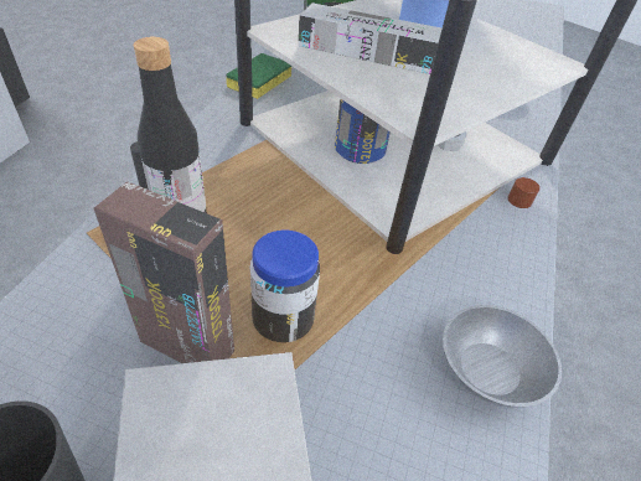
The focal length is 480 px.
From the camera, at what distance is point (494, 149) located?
2.439 ft

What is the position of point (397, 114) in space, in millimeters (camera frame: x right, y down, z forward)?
(82, -135, 524)

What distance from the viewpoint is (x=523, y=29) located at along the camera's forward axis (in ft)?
3.630

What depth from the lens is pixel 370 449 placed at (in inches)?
16.43

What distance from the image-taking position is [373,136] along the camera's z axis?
2.151 feet

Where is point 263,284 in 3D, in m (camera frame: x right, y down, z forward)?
(-0.051, 0.039, 0.424)

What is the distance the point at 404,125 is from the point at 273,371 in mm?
294

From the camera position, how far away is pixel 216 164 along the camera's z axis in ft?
2.236

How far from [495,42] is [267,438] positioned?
60.3cm

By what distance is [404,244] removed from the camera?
23.42 inches

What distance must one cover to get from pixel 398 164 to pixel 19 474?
0.565 m

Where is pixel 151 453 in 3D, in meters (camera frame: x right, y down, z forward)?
(-0.110, 0.138, 0.305)

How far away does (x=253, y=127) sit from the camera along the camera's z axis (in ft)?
2.453

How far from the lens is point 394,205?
24.99 inches

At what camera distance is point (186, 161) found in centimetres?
48.2

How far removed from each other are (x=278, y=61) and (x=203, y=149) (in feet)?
0.865
